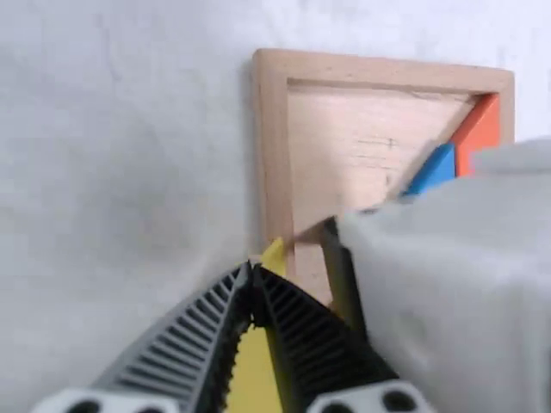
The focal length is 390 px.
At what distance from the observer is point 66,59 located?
120 mm

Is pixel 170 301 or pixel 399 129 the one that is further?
pixel 399 129

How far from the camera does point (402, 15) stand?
0.529ft

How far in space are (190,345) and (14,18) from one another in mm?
108

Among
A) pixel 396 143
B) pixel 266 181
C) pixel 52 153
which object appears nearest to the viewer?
pixel 52 153

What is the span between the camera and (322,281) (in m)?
0.15

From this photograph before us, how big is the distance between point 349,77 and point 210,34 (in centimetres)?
5.3

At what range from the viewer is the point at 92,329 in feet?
0.41

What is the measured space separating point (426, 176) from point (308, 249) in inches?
2.28

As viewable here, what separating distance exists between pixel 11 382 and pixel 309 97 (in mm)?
138

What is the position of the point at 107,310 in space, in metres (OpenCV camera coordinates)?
(-0.055, 0.033, 0.128)

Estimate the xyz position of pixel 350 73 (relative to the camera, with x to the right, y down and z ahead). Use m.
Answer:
(0.028, -0.051, 0.147)

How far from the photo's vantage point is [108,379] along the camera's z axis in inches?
3.11

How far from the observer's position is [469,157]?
0.547ft

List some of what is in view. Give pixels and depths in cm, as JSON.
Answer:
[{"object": "square wooden tray", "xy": [269, 146], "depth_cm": 13.9}]

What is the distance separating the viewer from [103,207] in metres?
0.12

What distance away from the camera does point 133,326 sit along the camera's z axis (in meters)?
0.13

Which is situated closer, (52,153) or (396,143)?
(52,153)
